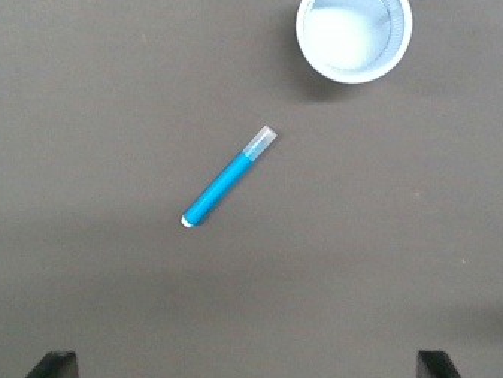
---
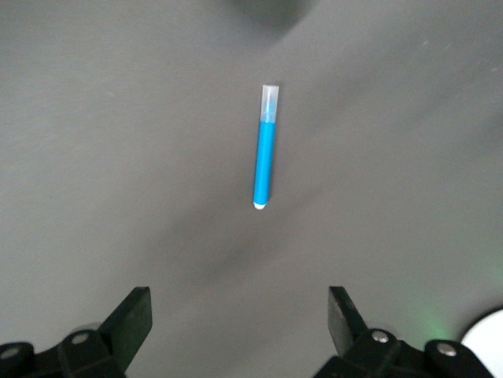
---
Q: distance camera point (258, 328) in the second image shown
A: 44.1 cm
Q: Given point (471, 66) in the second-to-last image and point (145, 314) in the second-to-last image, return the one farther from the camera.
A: point (145, 314) in the second-to-last image
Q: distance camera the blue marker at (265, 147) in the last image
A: 30.8 cm
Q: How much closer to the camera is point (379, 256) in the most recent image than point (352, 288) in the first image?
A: 19.9 cm
